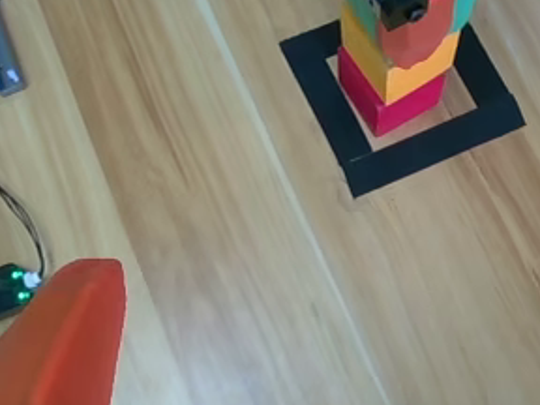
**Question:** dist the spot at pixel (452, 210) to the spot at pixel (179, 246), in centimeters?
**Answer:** 14.7

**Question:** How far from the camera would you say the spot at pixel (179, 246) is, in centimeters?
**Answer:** 39.6

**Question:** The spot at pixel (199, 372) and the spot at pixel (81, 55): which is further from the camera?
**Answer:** spot at pixel (81, 55)

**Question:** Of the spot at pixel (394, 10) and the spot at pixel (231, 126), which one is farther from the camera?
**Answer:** spot at pixel (231, 126)

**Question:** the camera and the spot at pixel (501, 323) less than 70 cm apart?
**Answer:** yes

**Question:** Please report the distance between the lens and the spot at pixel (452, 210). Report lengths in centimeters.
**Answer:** 38.5

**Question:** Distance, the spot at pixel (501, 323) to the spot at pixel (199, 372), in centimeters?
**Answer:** 15.6

